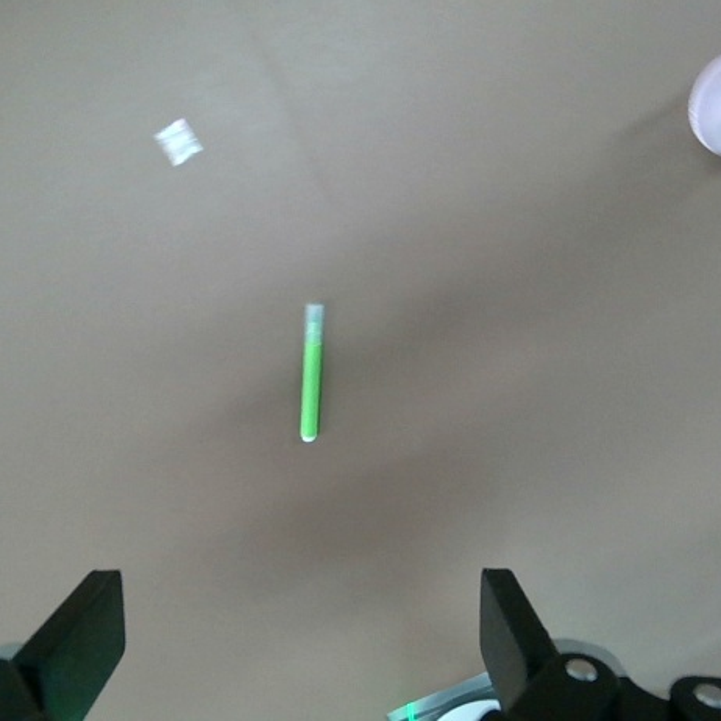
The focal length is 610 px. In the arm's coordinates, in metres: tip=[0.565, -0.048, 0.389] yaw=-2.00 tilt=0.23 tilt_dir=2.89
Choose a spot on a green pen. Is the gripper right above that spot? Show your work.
Green pen: pixel (314, 311)
Spot straight below the gripper: (310, 285)
Gap right in the picture: about 0.002 m
Gap up in the picture: about -0.023 m
Picture right, in the arm's axes = (cos(yaw), sin(yaw)) = (cos(-2.00), sin(-2.00)) = (-0.416, -0.909)
Picture up, in the arm's axes = (-sin(yaw), cos(yaw)) = (0.909, -0.416)
Move = gap right * picture right + gap up * picture up = 0.002 * (-0.416, -0.909) + (-0.023) * (0.909, -0.416) = (-0.022, 0.008) m
Target = tip + move = (0.565, -0.048) + (-0.022, 0.008) = (0.543, -0.040) m
Length of the move = sqrt((-0.022)^2 + 0.008^2) = 0.023 m
Lined up (within 0.02 m)? 0.023 >= 0.02, so no
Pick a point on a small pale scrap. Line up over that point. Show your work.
Small pale scrap: pixel (178, 142)
Spot straight below the gripper: (310, 285)
Gap right in the picture: about -0.105 m
Gap up in the picture: about 0.122 m
Picture right, in the arm's axes = (cos(yaw), sin(yaw)) = (cos(-2.00), sin(-2.00)) = (-0.416, -0.909)
Picture up, in the arm's axes = (-sin(yaw), cos(yaw)) = (0.909, -0.416)
Move = gap right * picture right + gap up * picture up = -0.105 * (-0.416, -0.909) + 0.122 * (0.909, -0.416) = (0.155, 0.045) m
Target = tip + move = (0.565, -0.048) + (0.155, 0.045) = (0.720, -0.003) m
Length of the move = sqrt(0.155^2 + 0.045^2) = 0.161 m
Lined up already (within 0.02 m)? 0.161 >= 0.02, so no
